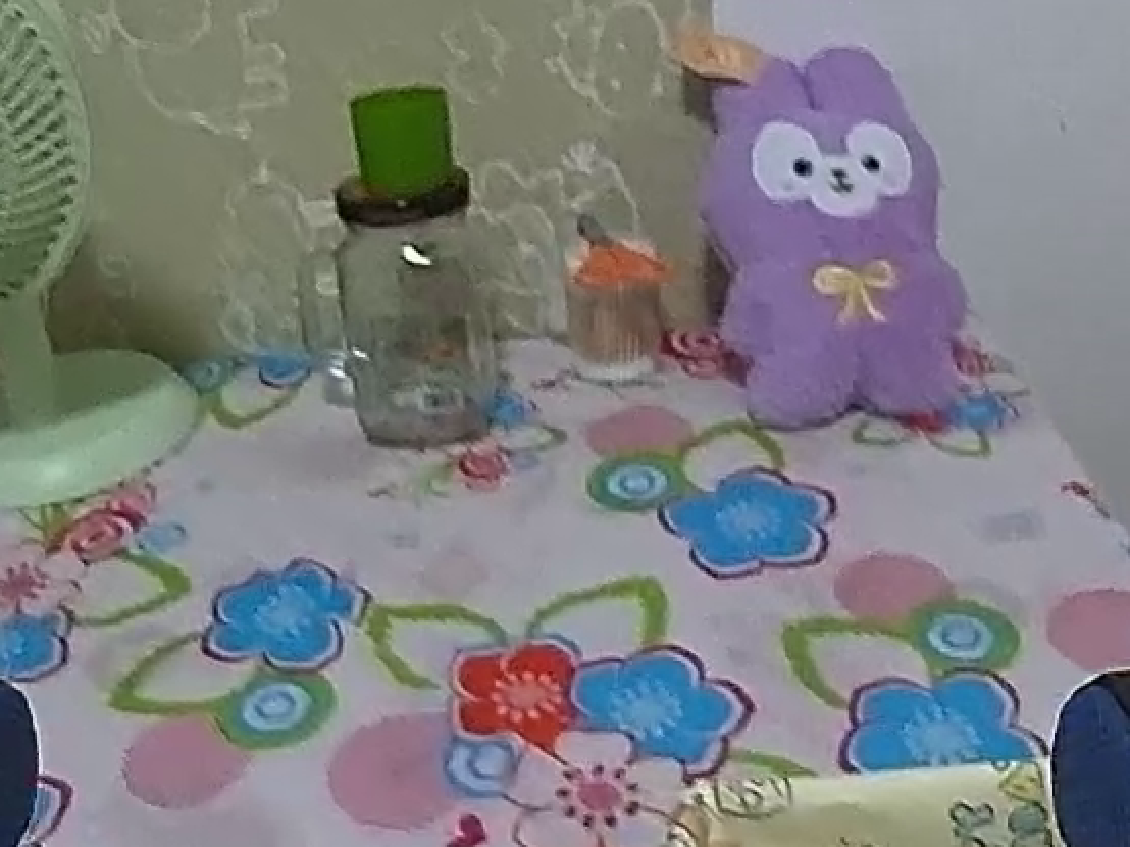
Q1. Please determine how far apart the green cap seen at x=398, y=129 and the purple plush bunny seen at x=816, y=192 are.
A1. Just about 0.230 metres.

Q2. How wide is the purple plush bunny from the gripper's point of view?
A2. Maybe 0.120 metres.

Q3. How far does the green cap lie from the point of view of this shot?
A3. About 0.639 metres from the camera.

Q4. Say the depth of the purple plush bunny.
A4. 0.678 metres or so.

